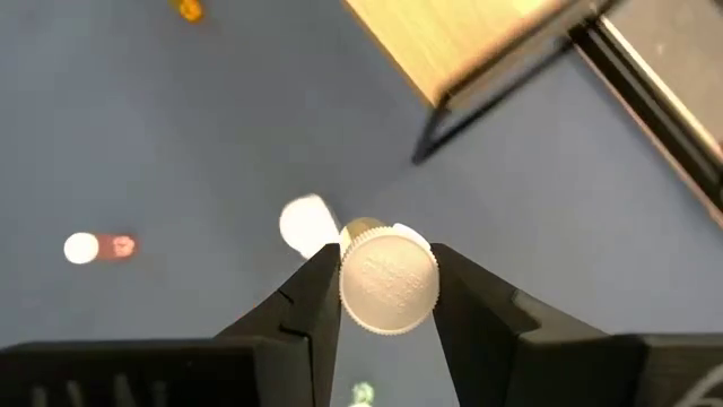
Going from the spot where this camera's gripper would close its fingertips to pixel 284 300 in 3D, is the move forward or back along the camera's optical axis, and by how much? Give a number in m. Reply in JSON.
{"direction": "back", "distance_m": 0.038}

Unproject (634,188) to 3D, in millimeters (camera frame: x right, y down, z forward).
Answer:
(269, -12, 356)

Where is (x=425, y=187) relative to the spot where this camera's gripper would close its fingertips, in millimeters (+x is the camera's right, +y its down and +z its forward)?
(55, -32, 258)

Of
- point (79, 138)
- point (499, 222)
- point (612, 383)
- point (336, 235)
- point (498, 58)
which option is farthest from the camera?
point (79, 138)

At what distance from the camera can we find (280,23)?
0.395m

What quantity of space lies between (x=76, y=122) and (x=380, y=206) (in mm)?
340

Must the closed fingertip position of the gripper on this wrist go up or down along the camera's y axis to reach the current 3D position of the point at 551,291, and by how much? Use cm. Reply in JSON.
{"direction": "down", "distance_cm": 6.7}

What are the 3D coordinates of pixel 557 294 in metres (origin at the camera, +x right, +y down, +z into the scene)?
(0.189, 0.089, 0.350)

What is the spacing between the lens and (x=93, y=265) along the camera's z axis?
0.377 metres

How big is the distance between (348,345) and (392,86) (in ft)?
0.859

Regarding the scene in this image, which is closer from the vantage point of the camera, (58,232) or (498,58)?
(498,58)

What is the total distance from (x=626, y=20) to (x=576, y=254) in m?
0.243

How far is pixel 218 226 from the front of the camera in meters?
0.374

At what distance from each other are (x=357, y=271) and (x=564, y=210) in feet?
1.093

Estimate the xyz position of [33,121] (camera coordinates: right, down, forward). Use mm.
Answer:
(-354, -86, 398)

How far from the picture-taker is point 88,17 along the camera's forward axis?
408 mm

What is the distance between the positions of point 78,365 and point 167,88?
424mm

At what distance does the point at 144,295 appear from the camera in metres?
0.370

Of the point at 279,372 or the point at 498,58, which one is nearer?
the point at 279,372

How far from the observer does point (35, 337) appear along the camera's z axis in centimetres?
37.1

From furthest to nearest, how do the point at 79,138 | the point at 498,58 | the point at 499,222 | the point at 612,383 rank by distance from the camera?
the point at 79,138 → the point at 499,222 → the point at 498,58 → the point at 612,383

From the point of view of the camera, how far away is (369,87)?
1.252 feet

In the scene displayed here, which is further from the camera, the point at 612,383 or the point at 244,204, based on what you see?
the point at 244,204

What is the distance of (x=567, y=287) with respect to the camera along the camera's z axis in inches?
13.77

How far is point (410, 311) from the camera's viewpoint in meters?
0.092

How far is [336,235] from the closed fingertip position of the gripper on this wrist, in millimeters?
191

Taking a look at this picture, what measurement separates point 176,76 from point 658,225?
20.11 inches
